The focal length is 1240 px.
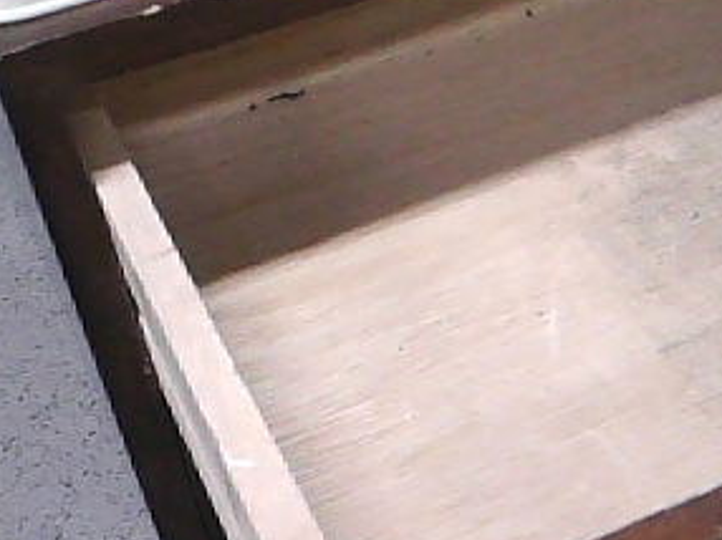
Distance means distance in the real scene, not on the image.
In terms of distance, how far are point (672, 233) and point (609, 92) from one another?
63 millimetres

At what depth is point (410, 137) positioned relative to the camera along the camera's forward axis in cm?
36.2

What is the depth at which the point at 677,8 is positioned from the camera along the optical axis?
39.6 centimetres

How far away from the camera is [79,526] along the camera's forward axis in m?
0.43

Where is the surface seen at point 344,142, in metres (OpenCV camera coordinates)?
(-0.005, -0.037, 0.362)

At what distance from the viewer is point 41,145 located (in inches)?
10.11

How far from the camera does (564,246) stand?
12.89 inches

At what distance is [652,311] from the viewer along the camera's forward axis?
0.31 m

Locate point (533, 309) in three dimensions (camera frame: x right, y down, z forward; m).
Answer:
(0.044, 0.010, 0.312)

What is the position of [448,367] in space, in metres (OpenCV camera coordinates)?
(0.021, 0.024, 0.301)

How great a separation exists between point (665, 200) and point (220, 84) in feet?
0.44

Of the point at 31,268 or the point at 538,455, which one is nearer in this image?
the point at 538,455

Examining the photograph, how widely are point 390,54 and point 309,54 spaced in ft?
0.09

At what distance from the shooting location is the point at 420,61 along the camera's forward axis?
38.5cm

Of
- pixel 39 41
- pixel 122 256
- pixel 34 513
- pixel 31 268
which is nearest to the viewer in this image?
pixel 39 41

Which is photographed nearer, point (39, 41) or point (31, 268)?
point (39, 41)

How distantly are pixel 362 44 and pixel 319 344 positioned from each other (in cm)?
11.7

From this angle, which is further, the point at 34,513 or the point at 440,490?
the point at 34,513

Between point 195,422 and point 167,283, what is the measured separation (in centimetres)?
2.7

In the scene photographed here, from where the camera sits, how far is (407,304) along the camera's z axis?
1.039ft

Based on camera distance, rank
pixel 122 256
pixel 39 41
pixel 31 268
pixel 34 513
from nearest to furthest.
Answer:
pixel 39 41 < pixel 122 256 < pixel 34 513 < pixel 31 268

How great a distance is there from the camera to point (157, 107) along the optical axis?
1.202 feet

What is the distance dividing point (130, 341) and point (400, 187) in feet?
0.31
